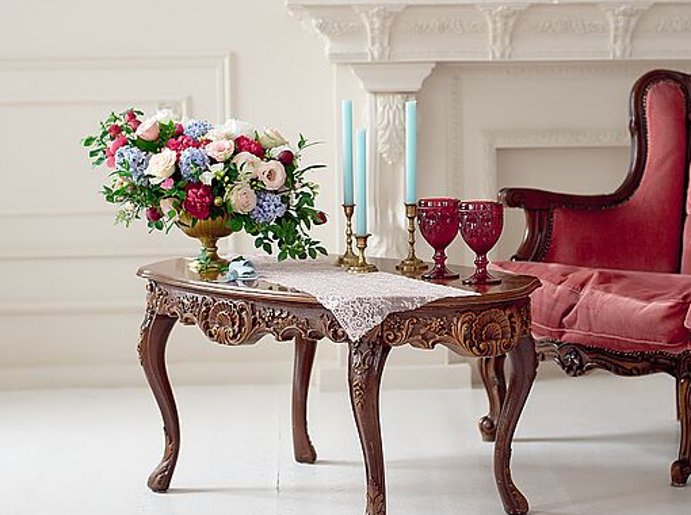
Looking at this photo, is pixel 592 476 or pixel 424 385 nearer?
pixel 592 476

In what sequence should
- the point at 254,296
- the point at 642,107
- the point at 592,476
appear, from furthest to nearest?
the point at 642,107 → the point at 592,476 → the point at 254,296

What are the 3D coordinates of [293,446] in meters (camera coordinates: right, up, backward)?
(-0.13, -0.48, -3.32)

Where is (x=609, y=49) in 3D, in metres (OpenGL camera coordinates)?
(0.86, 0.68, -4.24)

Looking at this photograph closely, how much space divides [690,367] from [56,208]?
7.68ft

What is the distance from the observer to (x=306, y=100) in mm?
4407

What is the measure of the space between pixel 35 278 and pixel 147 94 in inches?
28.7

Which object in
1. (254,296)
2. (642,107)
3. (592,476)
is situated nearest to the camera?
(254,296)

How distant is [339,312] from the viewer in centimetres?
244

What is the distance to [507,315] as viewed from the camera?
2.54 m

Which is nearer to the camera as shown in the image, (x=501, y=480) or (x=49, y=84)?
(x=501, y=480)

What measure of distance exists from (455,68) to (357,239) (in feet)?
5.42

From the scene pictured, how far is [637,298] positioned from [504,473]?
55cm

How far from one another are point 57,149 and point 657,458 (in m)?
2.28

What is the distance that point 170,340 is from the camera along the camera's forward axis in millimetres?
4475

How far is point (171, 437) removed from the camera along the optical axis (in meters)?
2.98

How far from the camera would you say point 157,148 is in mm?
2805

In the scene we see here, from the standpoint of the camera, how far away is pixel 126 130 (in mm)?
2853

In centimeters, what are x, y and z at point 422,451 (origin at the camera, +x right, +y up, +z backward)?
(20, -50, -335)

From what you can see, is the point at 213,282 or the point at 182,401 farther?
the point at 182,401

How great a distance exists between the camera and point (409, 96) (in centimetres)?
426

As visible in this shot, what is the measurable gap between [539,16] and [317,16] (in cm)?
72

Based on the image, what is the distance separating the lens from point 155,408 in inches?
157
